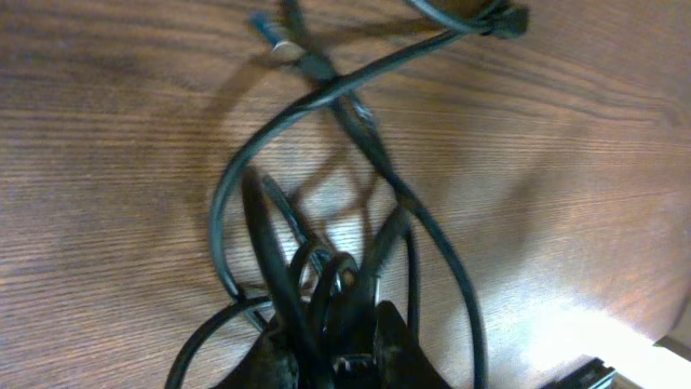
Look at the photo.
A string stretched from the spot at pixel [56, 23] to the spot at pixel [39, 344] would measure 10.9 centimeters.
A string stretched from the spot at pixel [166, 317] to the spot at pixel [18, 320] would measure 4.6 centimeters.
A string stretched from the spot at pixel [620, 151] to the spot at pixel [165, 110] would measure 36.5 centimeters.
